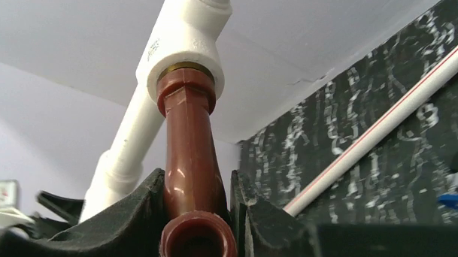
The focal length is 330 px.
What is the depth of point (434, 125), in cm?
43.8
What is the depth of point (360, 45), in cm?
61.5
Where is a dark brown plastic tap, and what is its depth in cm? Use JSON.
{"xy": [198, 255], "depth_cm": 10.1}
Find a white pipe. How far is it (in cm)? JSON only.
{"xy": [119, 167], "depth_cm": 23.8}
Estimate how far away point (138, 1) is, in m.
0.61
